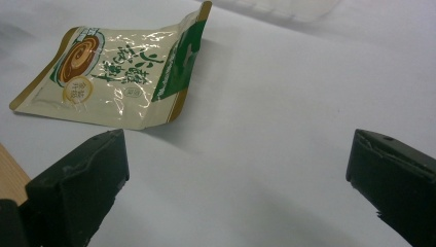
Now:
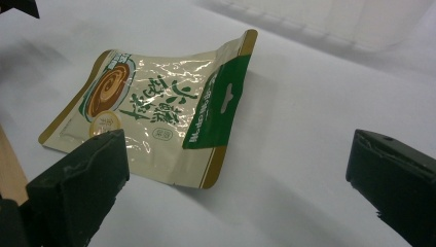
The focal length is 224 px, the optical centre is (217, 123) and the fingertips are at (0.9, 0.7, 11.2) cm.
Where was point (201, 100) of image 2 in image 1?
[167, 63]
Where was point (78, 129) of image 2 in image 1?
[51, 94]
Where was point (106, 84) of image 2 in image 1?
[76, 54]
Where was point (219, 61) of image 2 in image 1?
[181, 30]
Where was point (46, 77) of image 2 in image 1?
[10, 54]
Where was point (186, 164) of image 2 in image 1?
[155, 111]
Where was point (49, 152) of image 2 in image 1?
[22, 117]
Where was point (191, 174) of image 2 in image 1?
[159, 116]
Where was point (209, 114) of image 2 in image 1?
[173, 71]
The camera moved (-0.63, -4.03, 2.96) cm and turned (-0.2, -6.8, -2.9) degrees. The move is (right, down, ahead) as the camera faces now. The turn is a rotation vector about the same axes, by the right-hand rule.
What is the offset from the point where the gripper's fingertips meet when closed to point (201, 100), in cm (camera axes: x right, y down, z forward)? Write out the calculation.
In image 1: (167, 63)
Lens distortion: small
Without the rotation = (167, 63) rotated by (0.2, 6.8, 2.9) degrees = (197, 62)
Disparity in y = 62 − 100 = -38 px
Pixels from centre = 62 − 123 = -61 px
Depth = (focal length × move down − pixels from centre × move ahead) / disparity = (224 × (-4.03) − (-61) × 2.96) / (-38) = (-902.72 − (-180.56)) / (-38) = -722.16 / (-38) = 19.0 cm
Right of the camera = (x − centre x) × depth / focal length = (201 − 217) × 19.0 / 224 = -1.4 cm
Down from the camera = (y − centre y) × depth / focal length = (100 − 123) × 19.0 / 224 = -2.0 cm
From the fingertips = (right, down, depth) − fingertips = (-1.4, -2.0, 19.0) − (0.9, 0.7, 11.2) = (-2.3, -2.7, 7.8) cm
Would closing now pinch that exact spot? no
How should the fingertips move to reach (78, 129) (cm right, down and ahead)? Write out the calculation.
In image 1: (51, 94)
Lens distortion: small
Without the rotation = (51, 94) rotated by (0.2, 6.8, 2.9) degrees = (90, 88)
Disparity in y = 88 − 129 = -41 px
Pixels from centre = 88 − 123 = -35 px
Depth = (focal length × move down − pixels from centre × move ahead) / disparity = (224 × (-4.03) − (-35) × 2.96) / (-41) = (-902.72 − (-103.6)) / (-41) = -799.12 / (-41) = 19.5 cm
Right of the camera = (x − centre x) × depth / focal length = (78 − 217) × 19.5 / 224 = -12.1 cm
Down from the camera = (y − centre y) × depth / focal length = (129 − 123) × 19.5 / 224 = 0.5 cm
From the fingertips = (right, down, depth) − fingertips = (-12.1, 0.5, 19.5) − (0.9, 0.7, 11.2) = (-13.0, -0.2, 8.3) cm
Would closing now pinch that exact spot? no
